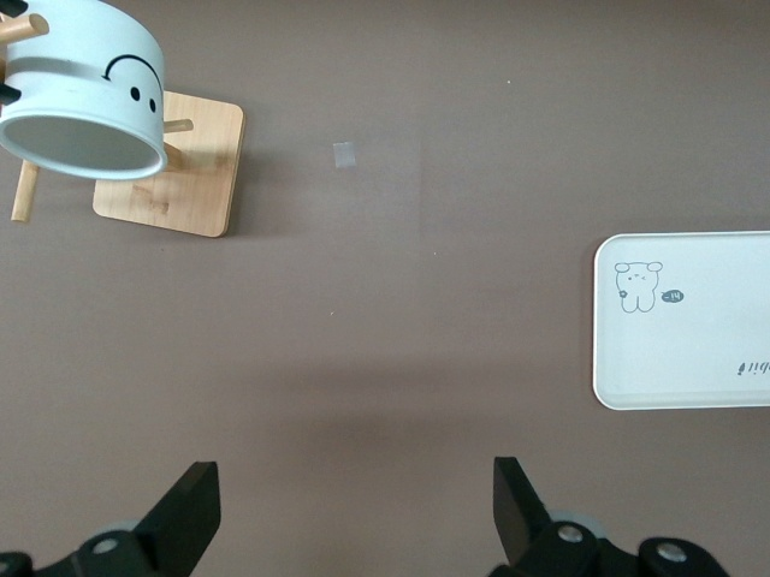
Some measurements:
Input: How far must I push the gripper forward so the fingertips line up with the white cup? Measure in millimetres. No need to be exact.
Output: 123 mm
Input: Lateral shift needed to align the end effector with the white cup? Measure in millimetres. No need to be exact.
Output: left 169 mm
